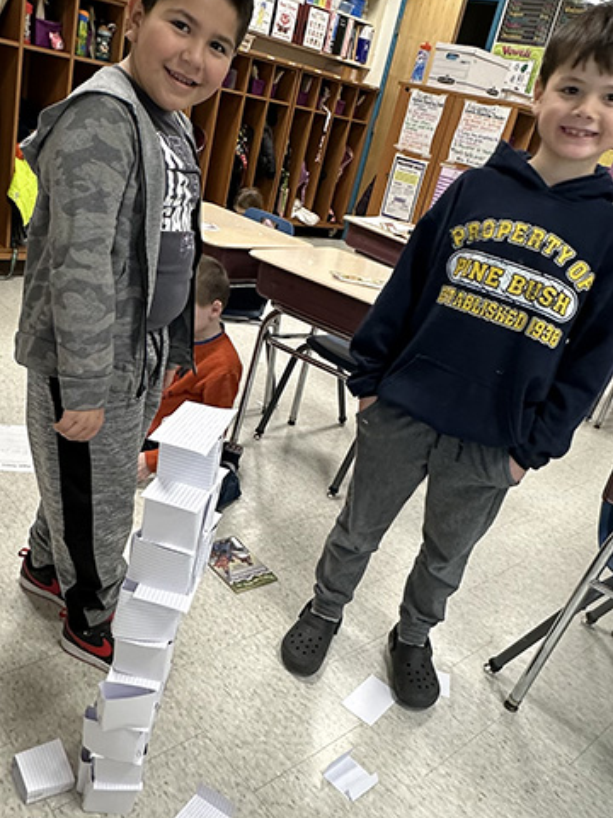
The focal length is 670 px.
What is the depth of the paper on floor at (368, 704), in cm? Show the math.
Edges: (386, 683), (354, 716)
Physical size ≈ 10.2 cm
Size in pixels = √((386 - 354)² + (716 - 683)²) = 46 px
Depth = focal length · physical size / size in pixels = 670 · 10.2 / 46 = 148.6 cm
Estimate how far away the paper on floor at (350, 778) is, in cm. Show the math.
Edges: (331, 762), (367, 792)
Physical size ≈ 9.2 cm
Size in pixels = √((367 - 331)² + (792 - 762)²) = 47 px
Depth = focal length · physical size / size in pixels = 670 · 9.2 / 47 = 131.1 cm
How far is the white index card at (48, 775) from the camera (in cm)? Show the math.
Edges: (16, 783), (70, 763)
Physical size ≈ 10.0 cm
Size in pixels = √((70 - 16)² + (783 - 763)²) = 58 px
Depth = focal length · physical size / size in pixels = 670 · 10.0 / 58 = 115.5 cm
